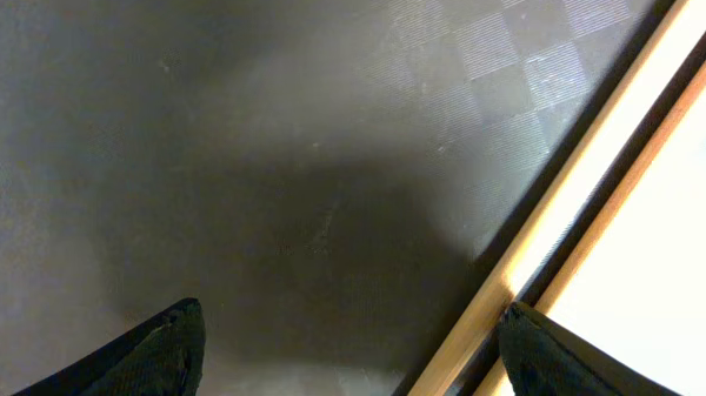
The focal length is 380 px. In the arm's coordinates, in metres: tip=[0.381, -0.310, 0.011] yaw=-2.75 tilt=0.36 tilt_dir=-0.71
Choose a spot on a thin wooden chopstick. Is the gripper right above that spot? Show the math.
Thin wooden chopstick: pixel (699, 2)
Where the gripper would land: (358, 297)
Error right in the image ≈ 0.075 m
Error up in the image ≈ 0.075 m
Image right, in the arm's axes = (cos(yaw), sin(yaw)) = (cos(-2.75), sin(-2.75)) = (-0.924, -0.382)
Image up, in the arm's axes = (-sin(yaw), cos(yaw)) = (0.382, -0.924)
Move = error right × image right + error up × image up = 0.075 × (-0.924, -0.382) + 0.075 × (0.382, -0.924) = (-0.041, -0.098) m
Target = tip + move = (0.381, -0.310) + (-0.041, -0.098) = (0.340, -0.408) m
Length of the move = √((-0.041)² + (-0.098)²) = 0.106 m
Lined up (within 0.02 m)? 0.106 ≥ 0.02, so no
